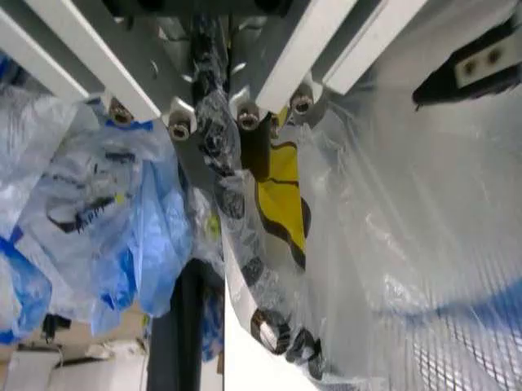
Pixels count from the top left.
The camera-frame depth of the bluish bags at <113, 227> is 23.0 in.
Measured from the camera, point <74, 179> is 18.2 in away.
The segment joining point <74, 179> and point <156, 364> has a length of 26.8 in.
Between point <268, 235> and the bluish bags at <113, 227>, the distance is 23.0 in.
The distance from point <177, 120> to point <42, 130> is 17.4 in.
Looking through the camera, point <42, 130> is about 15.9 in away.
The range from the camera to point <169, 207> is 25.9 in.
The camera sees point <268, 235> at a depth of 4.0 in.
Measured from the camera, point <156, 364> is 37.3 in away.
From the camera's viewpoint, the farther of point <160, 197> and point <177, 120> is point <160, 197>.
